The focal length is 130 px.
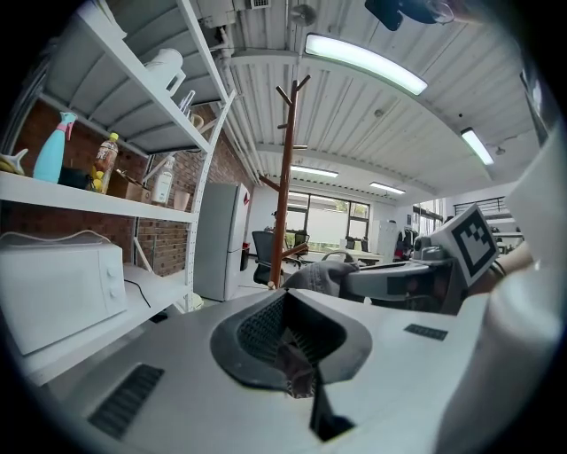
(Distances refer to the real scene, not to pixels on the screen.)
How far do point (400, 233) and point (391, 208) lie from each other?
41.56 inches

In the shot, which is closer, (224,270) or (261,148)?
(224,270)

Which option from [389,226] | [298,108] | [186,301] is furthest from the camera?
[389,226]

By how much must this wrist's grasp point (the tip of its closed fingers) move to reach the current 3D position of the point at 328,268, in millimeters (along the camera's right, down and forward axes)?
(41, -6, 29)

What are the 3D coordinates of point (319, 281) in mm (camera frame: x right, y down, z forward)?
(37, 59, 131)

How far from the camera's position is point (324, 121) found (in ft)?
6.082

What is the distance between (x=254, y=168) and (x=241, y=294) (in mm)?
2853

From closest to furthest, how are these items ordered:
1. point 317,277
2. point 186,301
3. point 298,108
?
point 317,277 < point 186,301 < point 298,108

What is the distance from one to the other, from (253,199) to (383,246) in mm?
4833

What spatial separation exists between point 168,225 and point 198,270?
0.644 metres

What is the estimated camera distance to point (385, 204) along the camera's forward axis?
4.339 m

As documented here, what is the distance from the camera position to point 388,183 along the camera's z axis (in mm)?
3374

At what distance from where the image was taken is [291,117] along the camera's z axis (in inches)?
17.30

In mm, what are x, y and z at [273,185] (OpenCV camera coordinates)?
(-35, -132, 438)

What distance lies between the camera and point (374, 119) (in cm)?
153.9

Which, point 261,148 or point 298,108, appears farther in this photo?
point 261,148

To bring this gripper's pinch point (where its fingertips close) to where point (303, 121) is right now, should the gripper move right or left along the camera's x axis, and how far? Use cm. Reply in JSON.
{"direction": "right", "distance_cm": 32.9}

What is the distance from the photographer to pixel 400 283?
10.0 cm

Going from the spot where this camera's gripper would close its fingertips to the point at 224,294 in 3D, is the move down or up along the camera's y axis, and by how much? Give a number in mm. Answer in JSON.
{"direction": "down", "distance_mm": 802}

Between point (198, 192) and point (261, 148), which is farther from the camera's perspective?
point (261, 148)

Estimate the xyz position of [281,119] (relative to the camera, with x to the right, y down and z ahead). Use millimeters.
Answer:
(-44, -1834, 1963)

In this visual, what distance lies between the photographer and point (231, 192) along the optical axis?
1515mm

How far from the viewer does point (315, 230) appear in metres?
4.268

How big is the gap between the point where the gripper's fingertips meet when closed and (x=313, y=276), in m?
0.035

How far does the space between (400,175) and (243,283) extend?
4.525 metres

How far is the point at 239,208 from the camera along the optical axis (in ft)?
5.230

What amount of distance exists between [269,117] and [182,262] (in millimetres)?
2595
